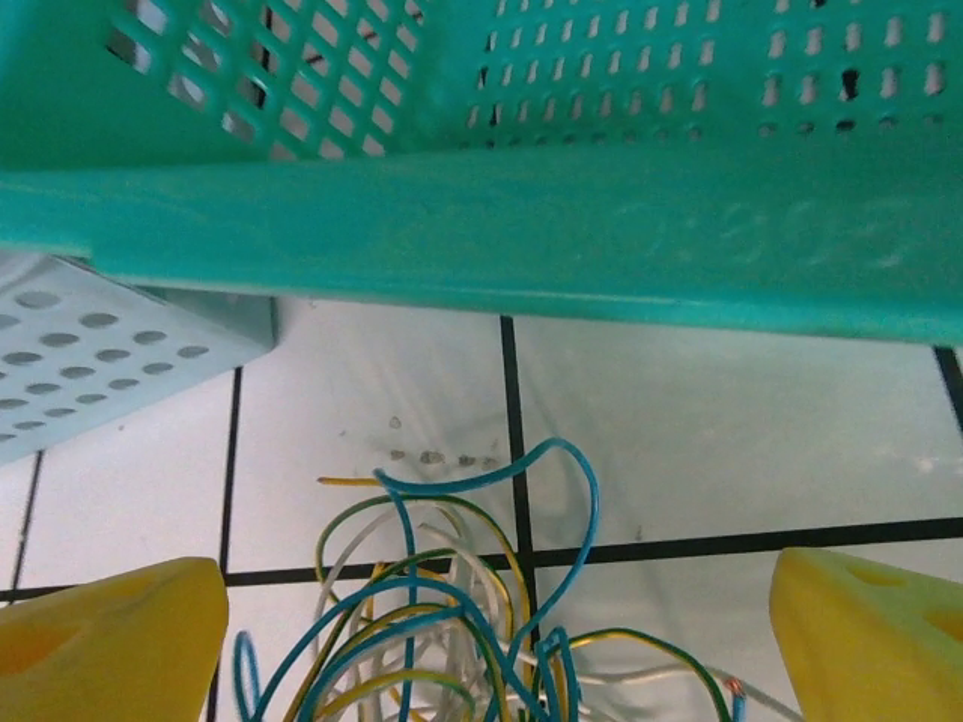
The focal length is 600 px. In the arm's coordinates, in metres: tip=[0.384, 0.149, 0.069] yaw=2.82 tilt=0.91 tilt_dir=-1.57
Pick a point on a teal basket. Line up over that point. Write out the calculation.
Teal basket: at (738, 164)
Spot straight below the gripper: (584, 591)
Error right in the picture ≈ 0.042 m
Error up in the picture ≈ 0.030 m
Picture right, in the arm's axes = (cos(yaw), sin(yaw)) = (cos(2.82), sin(2.82)) = (-0.949, 0.316)
Picture up, in the arm's axes = (-sin(yaw), cos(yaw)) = (-0.316, -0.949)
Move = error right × picture right + error up × picture up = 0.042 × (-0.949, 0.316) + 0.030 × (-0.316, -0.949) = (-0.049, -0.015) m
New position = tip + move = (0.384, 0.149) + (-0.049, -0.015) = (0.335, 0.134) m
Distance to move = √((-0.049)² + (-0.015)²) = 0.051 m
Lined up before the move (within 0.02 m)? 0.051 ≥ 0.02, so no
